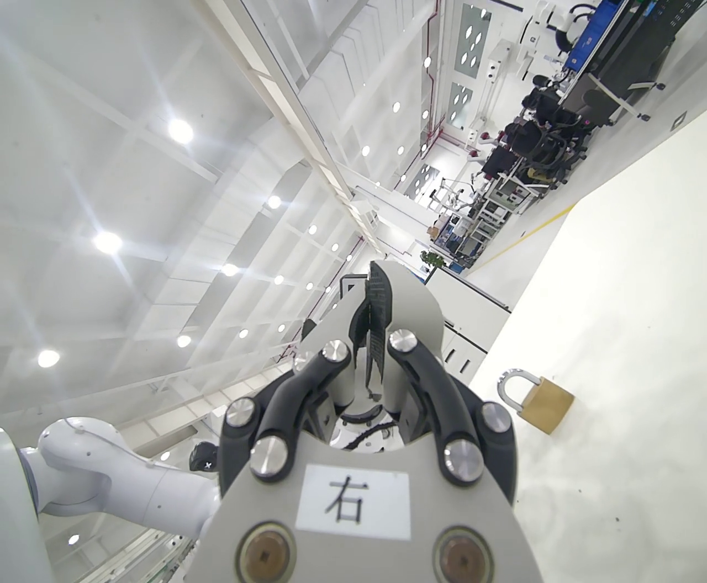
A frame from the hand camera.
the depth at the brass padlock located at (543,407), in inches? Along the camera's viewing axis, the brass padlock located at (543,407) is 9.4 inches out.
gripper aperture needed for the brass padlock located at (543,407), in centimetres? The physical width of the brass padlock located at (543,407) comes out to 4.3 centimetres.
